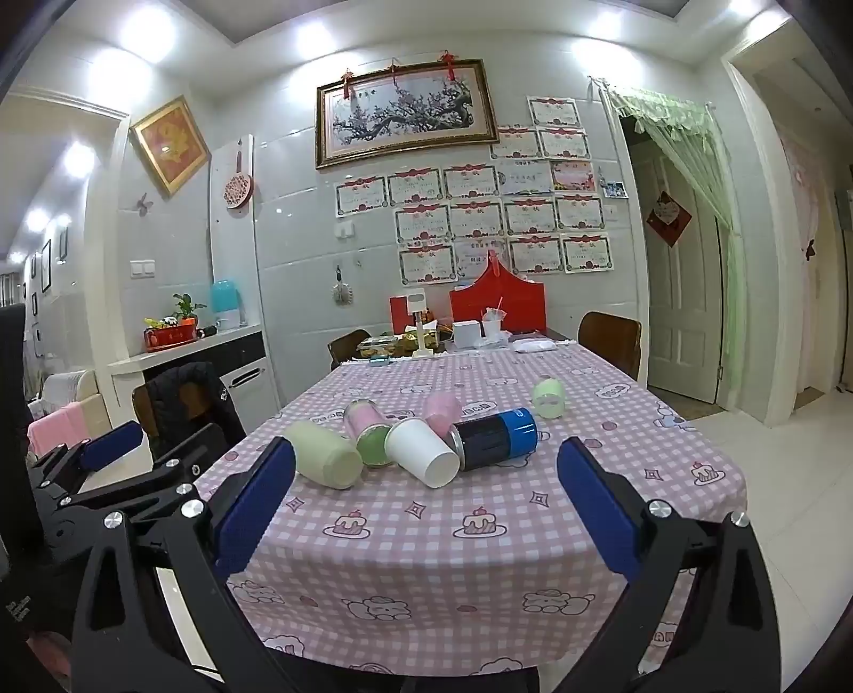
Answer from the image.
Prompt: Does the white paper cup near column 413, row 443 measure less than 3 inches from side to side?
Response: yes

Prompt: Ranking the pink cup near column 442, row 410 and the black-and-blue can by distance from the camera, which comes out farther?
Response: pink cup

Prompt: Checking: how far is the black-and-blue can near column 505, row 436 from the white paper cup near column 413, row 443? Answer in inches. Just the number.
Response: 4.7

